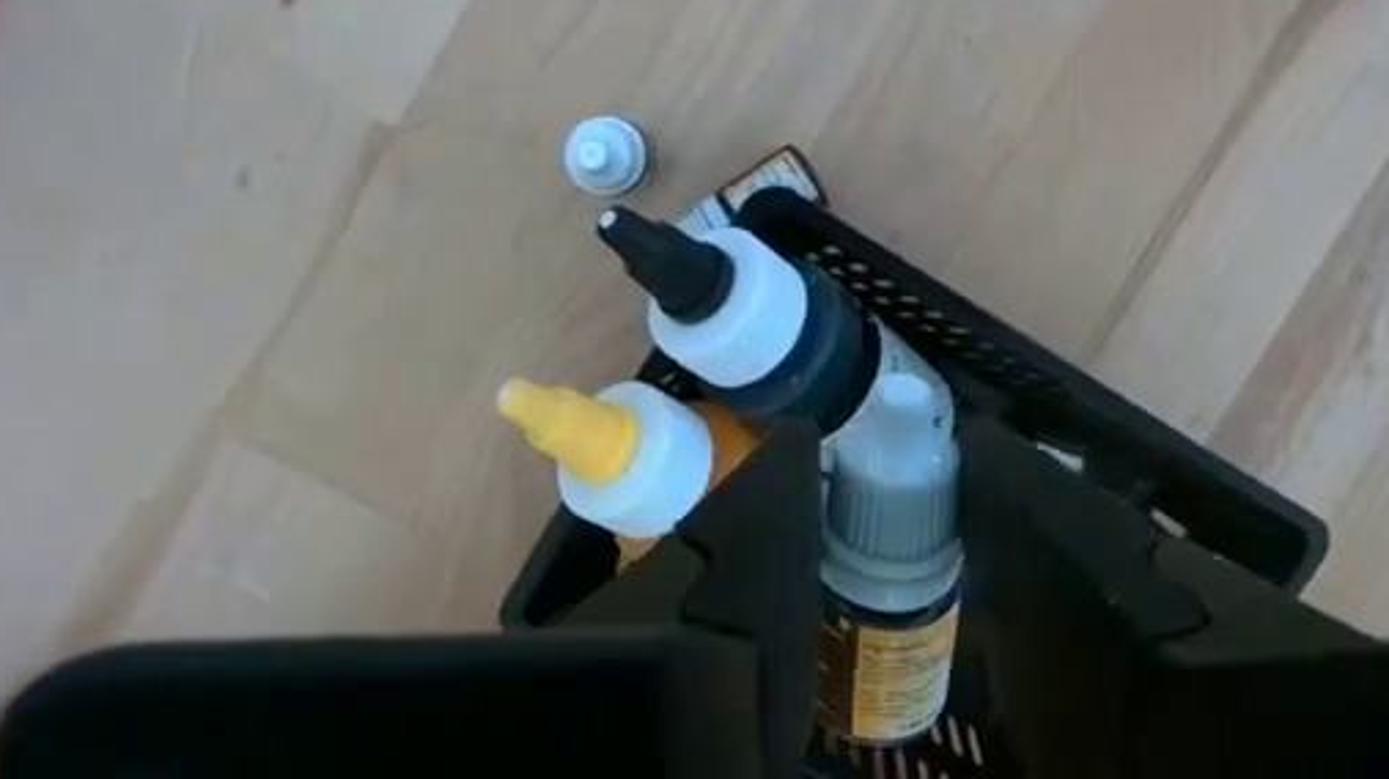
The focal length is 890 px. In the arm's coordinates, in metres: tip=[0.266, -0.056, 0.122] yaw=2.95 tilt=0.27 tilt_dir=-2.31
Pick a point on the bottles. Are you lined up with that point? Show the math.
Bottles: at (701, 341)
Where the gripper would land: (886, 449)
Gap right in the picture: about -0.022 m
Gap up in the picture: about 0.007 m
Picture right, in the arm's axes = (cos(yaw), sin(yaw)) = (cos(2.95), sin(2.95)) = (-0.982, 0.190)
Picture up, in the arm's axes = (-sin(yaw), cos(yaw)) = (-0.190, -0.982)
Move = gap right * picture right + gap up * picture up = -0.022 * (-0.982, 0.190) + 0.007 * (-0.190, -0.982) = (0.020, -0.011) m
Goal = tip + move = (0.266, -0.056) + (0.020, -0.011) = (0.286, -0.067) m
Length of the move = sqrt(0.020^2 + (-0.011)^2) = 0.023 m
Lined up (within 0.02 m)? 0.023 >= 0.02, so no
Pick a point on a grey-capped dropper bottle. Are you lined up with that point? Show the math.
Grey-capped dropper bottle: at (885, 547)
Where the gripper would land: (886, 449)
Gap right in the picture: about -0.004 m
Gap up in the picture: about -0.006 m
Picture right, in the arm's axes = (cos(yaw), sin(yaw)) = (cos(2.95), sin(2.95)) = (-0.982, 0.190)
Picture up, in the arm's axes = (-sin(yaw), cos(yaw)) = (-0.190, -0.982)
Move = gap right * picture right + gap up * picture up = -0.004 * (-0.982, 0.190) + (-0.006) * (-0.190, -0.982) = (0.005, 0.005) m
Goal = tip + move = (0.266, -0.056) + (0.005, 0.005) = (0.271, -0.051) m
Length of the move = sqrt(0.005^2 + 0.005^2) = 0.007 m
Lined up (within 0.02 m)? 0.007 < 0.02, so yes
